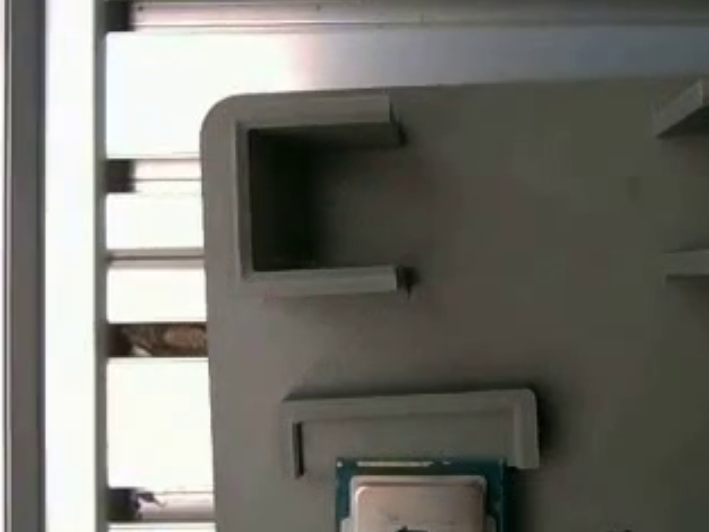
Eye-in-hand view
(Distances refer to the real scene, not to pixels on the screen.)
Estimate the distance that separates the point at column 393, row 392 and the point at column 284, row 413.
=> Roughly 2.6 centimetres
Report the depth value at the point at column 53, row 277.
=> Roughly 22.8 centimetres
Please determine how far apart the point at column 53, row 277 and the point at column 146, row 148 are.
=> Roughly 3.9 centimetres
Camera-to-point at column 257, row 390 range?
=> Roughly 21.5 centimetres
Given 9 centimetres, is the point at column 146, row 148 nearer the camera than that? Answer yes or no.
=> No
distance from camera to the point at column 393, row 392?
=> Roughly 21.1 centimetres
